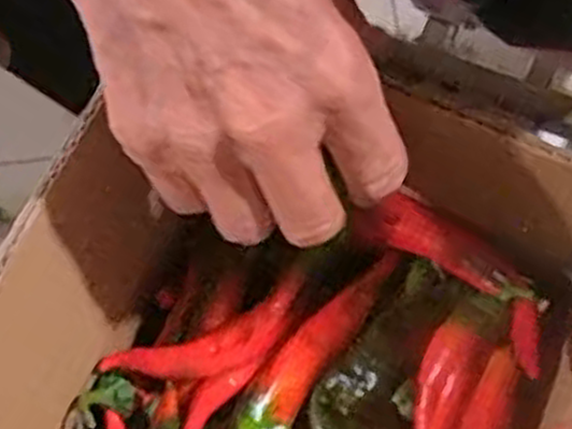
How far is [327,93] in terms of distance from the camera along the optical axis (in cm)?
22.7

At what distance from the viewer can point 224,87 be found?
222 millimetres

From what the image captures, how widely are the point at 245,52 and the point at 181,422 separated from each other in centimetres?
18.1

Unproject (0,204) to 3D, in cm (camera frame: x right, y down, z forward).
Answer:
(-22.5, -0.8, 65.5)

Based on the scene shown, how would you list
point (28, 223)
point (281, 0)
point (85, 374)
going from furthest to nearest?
point (85, 374) → point (28, 223) → point (281, 0)

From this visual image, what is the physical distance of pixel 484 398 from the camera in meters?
0.336

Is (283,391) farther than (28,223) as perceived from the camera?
Yes

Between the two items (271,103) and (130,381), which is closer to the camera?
(271,103)

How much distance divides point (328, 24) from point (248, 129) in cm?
3.6

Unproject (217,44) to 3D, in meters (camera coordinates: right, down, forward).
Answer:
(-0.018, -0.045, 0.218)

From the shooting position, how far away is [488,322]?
34.0 centimetres

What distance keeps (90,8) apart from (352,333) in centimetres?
17.8

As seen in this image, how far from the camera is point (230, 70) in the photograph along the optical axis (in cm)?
22.0

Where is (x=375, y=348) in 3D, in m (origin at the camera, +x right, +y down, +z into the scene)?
(0.036, 0.054, 0.340)

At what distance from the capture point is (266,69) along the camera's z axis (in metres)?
0.221

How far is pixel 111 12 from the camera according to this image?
8.80 inches

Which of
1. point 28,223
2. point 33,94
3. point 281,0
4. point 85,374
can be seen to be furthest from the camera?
point 33,94

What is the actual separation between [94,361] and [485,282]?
0.166 meters

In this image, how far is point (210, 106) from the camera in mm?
227

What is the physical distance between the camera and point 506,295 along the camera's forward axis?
34.6cm

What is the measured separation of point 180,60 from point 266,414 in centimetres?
16.7

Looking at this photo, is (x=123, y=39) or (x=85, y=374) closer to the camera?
(x=123, y=39)

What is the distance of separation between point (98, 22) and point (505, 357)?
0.701ft
